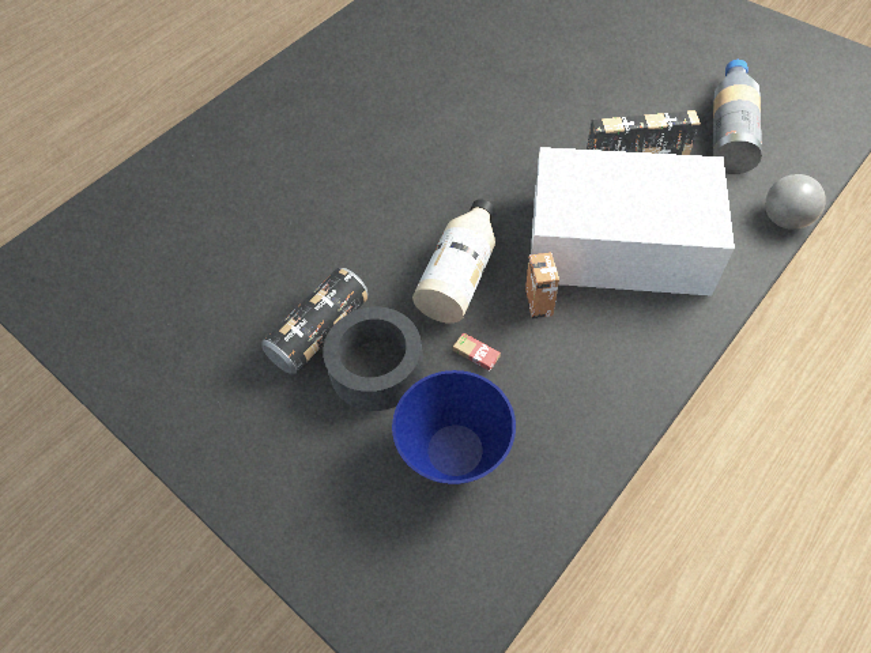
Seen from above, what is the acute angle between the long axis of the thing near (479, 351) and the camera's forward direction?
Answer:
52 deg
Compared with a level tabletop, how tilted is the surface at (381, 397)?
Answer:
90 deg
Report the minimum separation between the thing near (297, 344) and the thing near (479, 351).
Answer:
12.1cm
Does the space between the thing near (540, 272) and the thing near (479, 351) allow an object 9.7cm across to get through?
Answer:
nope
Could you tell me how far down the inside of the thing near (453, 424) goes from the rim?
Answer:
6.6cm
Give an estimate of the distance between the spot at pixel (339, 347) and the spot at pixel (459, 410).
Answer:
15.2cm
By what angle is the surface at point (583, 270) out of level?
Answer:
90 deg
